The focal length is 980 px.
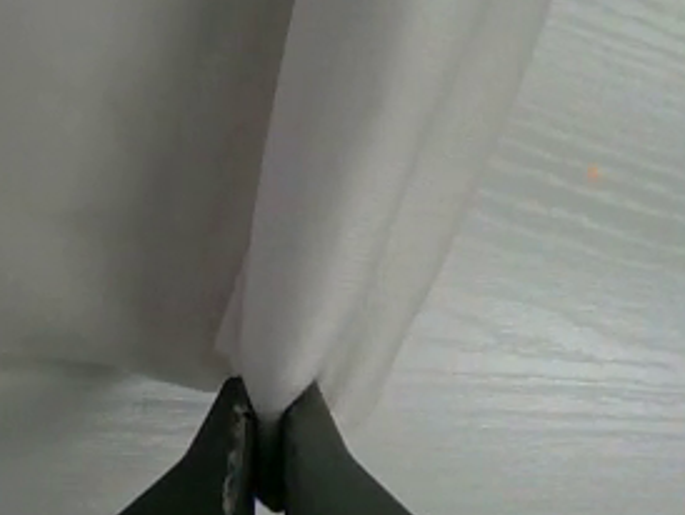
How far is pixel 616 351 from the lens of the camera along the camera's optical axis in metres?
0.23

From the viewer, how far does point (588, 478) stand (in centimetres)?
23.1

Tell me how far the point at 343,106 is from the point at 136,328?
0.05 metres

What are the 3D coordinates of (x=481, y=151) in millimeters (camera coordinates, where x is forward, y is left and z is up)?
(178, -25, 19)

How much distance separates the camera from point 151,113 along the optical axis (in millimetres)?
157

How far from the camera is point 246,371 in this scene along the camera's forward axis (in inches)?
5.84

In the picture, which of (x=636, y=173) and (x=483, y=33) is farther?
(x=636, y=173)

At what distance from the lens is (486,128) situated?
0.579 feet

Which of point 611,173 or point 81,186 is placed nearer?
point 81,186

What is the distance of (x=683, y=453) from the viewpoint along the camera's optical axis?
0.25 meters

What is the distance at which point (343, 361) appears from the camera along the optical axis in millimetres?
158

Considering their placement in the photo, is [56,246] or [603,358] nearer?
[56,246]

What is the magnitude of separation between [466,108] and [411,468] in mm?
77

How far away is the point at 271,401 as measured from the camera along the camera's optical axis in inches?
5.16

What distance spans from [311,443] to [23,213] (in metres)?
0.07

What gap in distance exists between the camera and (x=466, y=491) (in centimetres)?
21.2

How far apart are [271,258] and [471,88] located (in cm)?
4.7

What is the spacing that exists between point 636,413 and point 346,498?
155 millimetres

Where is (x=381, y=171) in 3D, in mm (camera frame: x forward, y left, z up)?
(148, -6, 13)

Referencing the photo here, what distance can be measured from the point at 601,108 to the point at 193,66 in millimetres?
93

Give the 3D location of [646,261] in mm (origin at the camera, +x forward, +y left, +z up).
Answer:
(225, -68, -1)
